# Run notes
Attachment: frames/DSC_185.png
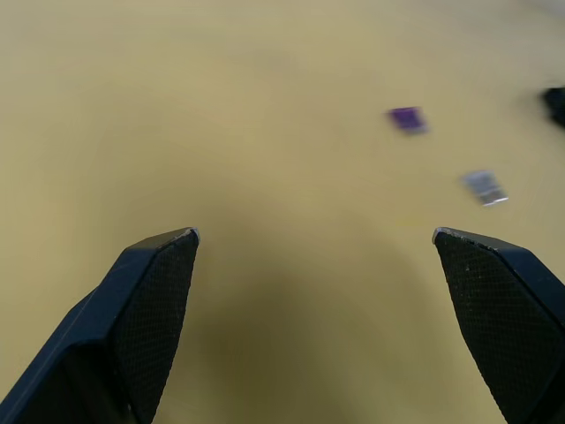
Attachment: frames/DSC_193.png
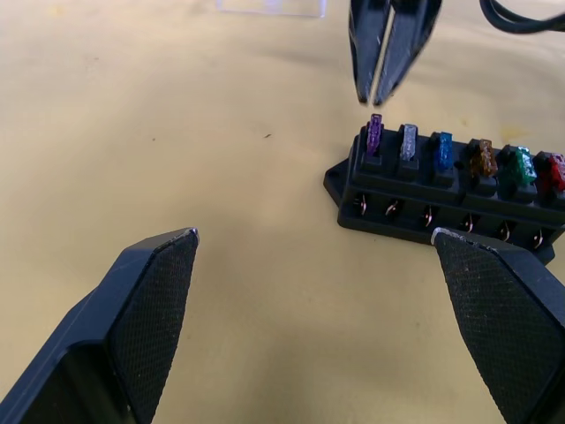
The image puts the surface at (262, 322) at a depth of 0.124 meters.
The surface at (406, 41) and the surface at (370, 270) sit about 0.093 meters from each other.
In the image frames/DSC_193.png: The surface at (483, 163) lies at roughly 0.138 meters from the camera.
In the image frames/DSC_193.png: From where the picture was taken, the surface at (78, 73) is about 0.221 meters away.
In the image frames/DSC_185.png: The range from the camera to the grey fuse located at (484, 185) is 0.171 meters.
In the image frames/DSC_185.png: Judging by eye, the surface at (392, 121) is 0.184 meters from the camera.
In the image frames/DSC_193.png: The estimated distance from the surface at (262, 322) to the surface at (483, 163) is 0.107 meters.
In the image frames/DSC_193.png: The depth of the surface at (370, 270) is 0.147 meters.
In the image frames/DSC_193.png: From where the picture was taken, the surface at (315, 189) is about 0.171 meters away.
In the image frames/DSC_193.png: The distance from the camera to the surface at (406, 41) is 0.135 meters.
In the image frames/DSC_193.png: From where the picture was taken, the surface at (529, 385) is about 0.063 meters away.
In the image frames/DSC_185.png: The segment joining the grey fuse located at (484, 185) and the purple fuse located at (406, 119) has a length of 0.053 meters.
